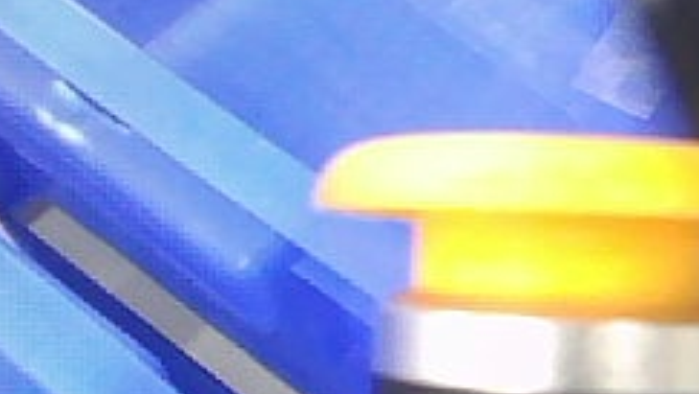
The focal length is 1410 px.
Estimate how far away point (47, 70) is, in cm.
30.1
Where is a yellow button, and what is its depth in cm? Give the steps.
Position in the image: (536, 222)
Edges: (564, 311), (572, 136)
Span in pixels = sqrt((572 - 564)^2 + (311 - 136)^2) = 175 px
Physical span ≈ 1.3 cm
Distance = focal length * physical span / span in pixels = 1410 * 1.3 / 175 = 10.5 cm
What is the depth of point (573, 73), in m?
0.496
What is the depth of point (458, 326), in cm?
10.0
